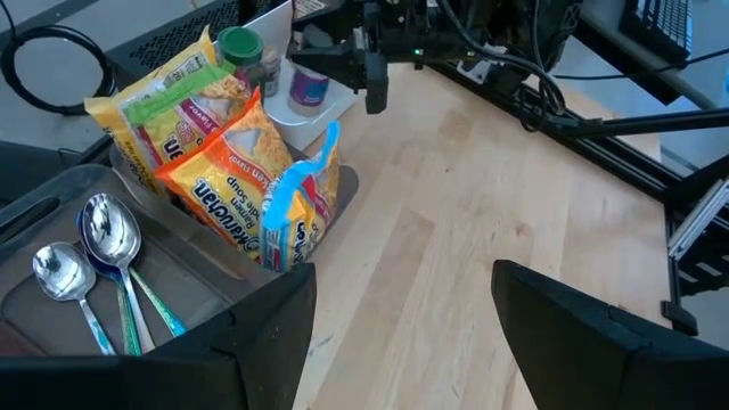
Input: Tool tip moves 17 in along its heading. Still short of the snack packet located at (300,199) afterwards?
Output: No
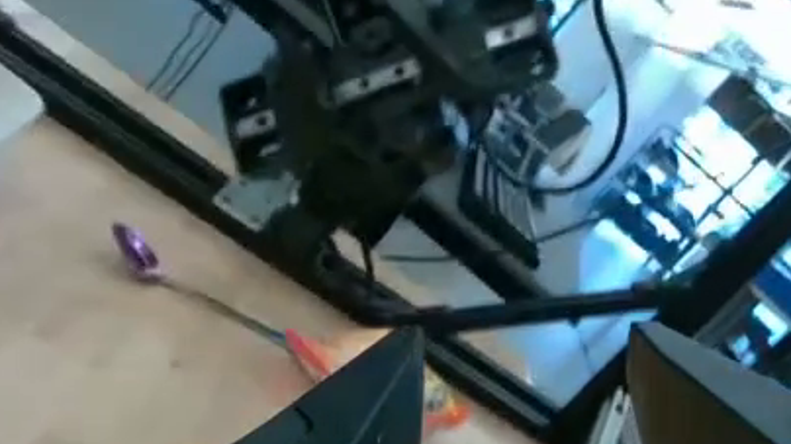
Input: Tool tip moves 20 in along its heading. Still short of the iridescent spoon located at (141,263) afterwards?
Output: No
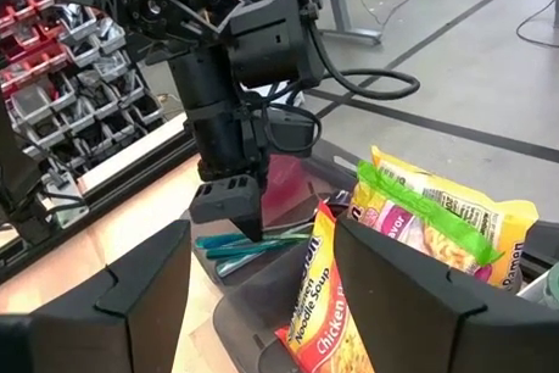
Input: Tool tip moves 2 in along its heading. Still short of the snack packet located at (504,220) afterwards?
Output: Yes
